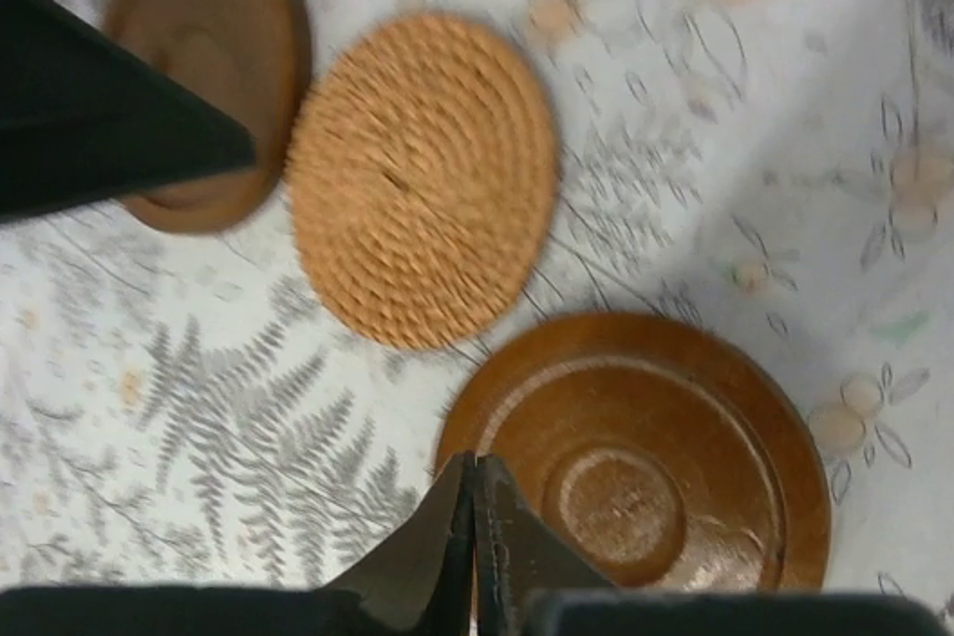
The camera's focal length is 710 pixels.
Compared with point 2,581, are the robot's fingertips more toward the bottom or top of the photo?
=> top
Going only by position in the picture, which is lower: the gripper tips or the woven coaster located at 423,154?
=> the gripper tips
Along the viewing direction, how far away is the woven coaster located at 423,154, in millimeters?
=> 211
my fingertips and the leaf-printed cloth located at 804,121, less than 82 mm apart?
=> no
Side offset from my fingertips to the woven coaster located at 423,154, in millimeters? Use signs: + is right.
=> -17
